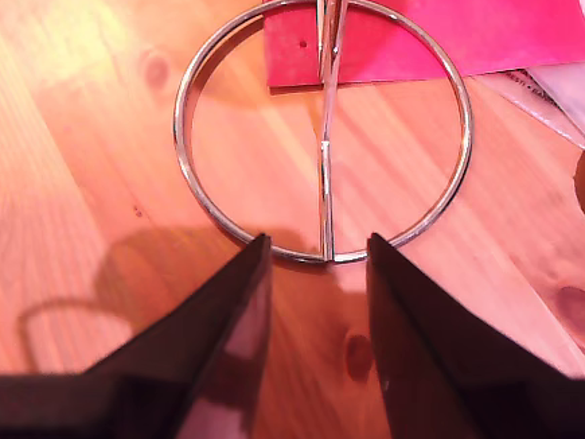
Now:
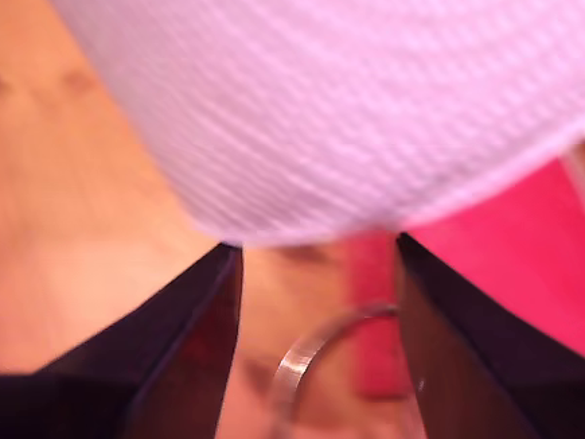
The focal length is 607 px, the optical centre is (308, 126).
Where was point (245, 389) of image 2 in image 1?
[142, 83]
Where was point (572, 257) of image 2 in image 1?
out of view
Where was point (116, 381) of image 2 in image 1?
on the gripper
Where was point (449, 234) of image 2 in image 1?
out of view
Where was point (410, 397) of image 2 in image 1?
[327, 90]
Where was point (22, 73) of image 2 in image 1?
out of view
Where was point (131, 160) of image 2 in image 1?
out of view
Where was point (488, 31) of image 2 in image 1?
out of view
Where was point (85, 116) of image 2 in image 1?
out of view
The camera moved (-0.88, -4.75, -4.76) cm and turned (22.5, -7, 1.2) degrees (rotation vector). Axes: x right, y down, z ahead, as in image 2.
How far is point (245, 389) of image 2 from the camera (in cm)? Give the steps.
In image 1: (142, 83)
Lens distortion: small
Corrected for the turn = (142, 83) rotated by (-22.5, 7, -1.2) degrees = (216, 330)
Shift in y = 330 - 389 = -59 px
Pixels from centre = 330 - 126 = 204 px
Depth = (focal length × move down - pixels from centre × move ahead) / shift = (607 × (-4.75) - 204 × (-4.76)) / (-59) = (-2883.25 - (-971.04)) / (-59) = -1912.21 / (-59) = 32.4 cm
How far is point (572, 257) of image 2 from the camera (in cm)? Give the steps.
In image 1: out of view, so can't triangulate
Depth ≈ 36.1 cm
